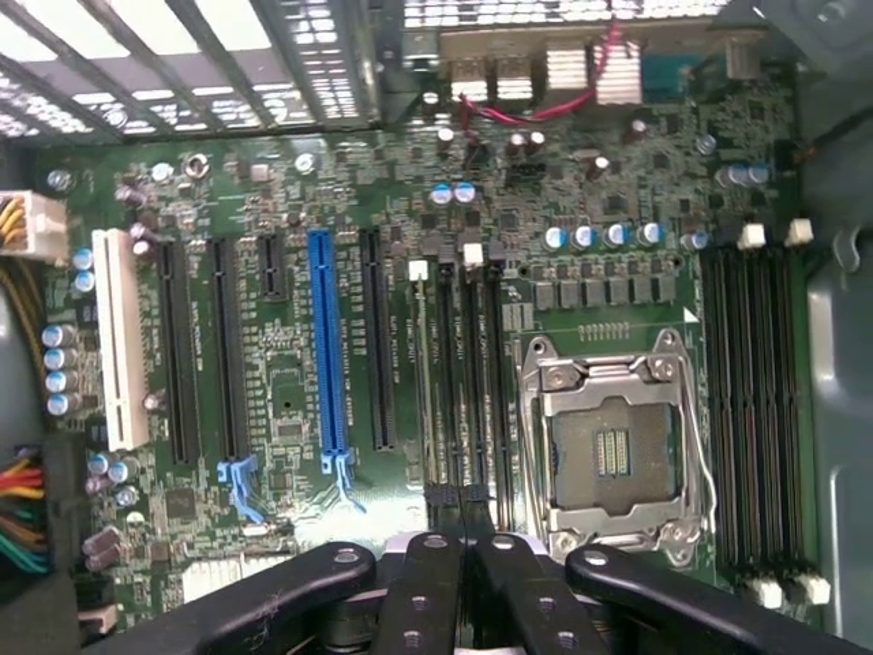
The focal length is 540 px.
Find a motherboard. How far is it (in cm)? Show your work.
Location: (359, 337)
Edges: (76, 376), (706, 330)
Apparent size = √((706 − 76)² + (376 − 330)²) = 632 px
Real size ≈ 26.7 cm
Distance = focal length × real size / apparent size = 540 × 26.7 / 632 = 22.8 cm
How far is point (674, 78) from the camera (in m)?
0.224
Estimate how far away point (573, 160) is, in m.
0.227
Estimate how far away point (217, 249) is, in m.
0.214
